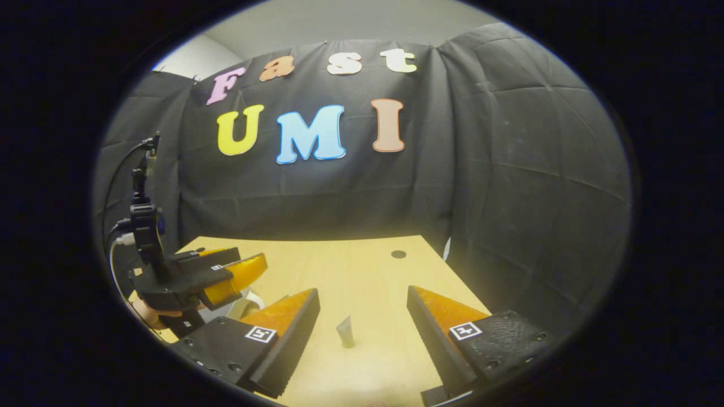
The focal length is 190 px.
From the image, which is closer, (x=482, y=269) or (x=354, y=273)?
(x=354, y=273)

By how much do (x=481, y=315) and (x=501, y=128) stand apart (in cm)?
76.7

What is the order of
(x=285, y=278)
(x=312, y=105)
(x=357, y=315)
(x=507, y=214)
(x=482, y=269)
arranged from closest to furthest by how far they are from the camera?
(x=357, y=315), (x=285, y=278), (x=507, y=214), (x=482, y=269), (x=312, y=105)

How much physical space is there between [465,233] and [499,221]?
21.3 centimetres

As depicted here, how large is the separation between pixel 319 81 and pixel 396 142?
1.869ft

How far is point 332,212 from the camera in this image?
0.87 metres

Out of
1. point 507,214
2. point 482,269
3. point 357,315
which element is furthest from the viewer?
point 482,269

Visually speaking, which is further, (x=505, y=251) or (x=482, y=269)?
(x=482, y=269)

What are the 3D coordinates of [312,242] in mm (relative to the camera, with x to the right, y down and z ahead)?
(-214, 158, 720)

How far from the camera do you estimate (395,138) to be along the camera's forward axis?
2.626 ft

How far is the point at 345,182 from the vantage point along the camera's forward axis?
0.84m

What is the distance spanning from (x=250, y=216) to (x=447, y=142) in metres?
1.11

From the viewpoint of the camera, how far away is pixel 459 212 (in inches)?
31.95

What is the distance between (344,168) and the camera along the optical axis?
82.3cm

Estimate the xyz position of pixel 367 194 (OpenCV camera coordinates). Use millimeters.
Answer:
(17, -76, 870)

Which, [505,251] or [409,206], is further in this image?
[409,206]

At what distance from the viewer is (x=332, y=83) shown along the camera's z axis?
0.71 m

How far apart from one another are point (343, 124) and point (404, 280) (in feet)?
2.57

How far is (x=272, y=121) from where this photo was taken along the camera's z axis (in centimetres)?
74.9

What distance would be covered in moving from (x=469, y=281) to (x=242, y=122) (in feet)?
4.99

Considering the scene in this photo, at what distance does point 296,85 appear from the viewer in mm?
704

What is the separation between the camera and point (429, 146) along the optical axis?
2.632 feet

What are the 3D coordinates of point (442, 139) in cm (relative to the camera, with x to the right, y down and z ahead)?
(38.9, -38.9, 78.3)
